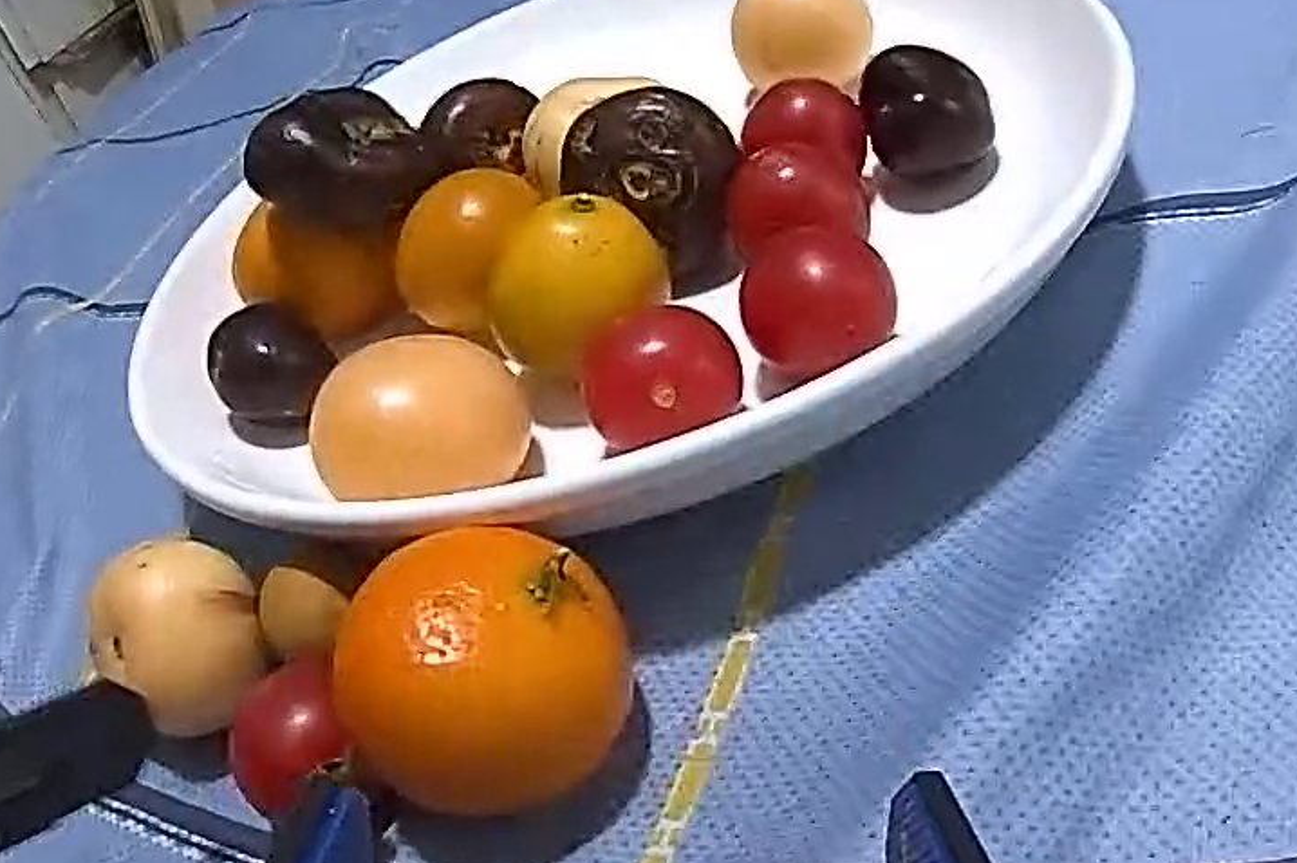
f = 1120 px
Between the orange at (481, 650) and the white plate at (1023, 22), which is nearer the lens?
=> orange
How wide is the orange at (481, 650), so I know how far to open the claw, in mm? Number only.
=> 44
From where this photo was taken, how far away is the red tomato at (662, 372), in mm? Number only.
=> 189
